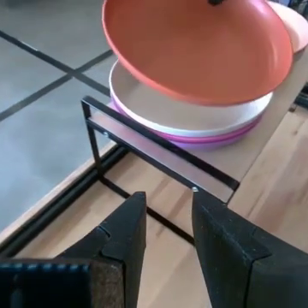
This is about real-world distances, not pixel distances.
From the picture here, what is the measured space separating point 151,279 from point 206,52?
11.53 inches

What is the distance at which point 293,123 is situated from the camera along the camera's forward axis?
59.2 cm

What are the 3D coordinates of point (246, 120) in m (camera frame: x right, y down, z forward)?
(0.101, -0.036, 0.306)

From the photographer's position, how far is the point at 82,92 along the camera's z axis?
2.044 meters

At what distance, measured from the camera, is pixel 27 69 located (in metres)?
2.211

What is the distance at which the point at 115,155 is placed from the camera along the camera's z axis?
0.491 m

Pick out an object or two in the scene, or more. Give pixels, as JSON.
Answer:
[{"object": "off-white plate", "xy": [190, 108]}]

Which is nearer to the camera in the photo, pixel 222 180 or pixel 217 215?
pixel 217 215

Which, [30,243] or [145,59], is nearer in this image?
[145,59]

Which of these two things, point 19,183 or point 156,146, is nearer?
point 156,146

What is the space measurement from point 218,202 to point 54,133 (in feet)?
5.861

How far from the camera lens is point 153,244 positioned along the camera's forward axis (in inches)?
15.83

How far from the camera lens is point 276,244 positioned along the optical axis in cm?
6.6

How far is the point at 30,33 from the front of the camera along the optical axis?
2593 mm

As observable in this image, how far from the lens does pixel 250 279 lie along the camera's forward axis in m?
0.061

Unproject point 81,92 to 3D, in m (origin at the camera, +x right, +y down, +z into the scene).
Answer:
(-0.537, -0.453, 2.043)

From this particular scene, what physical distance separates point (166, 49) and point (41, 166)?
4.798 ft

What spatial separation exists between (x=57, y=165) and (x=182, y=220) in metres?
1.307
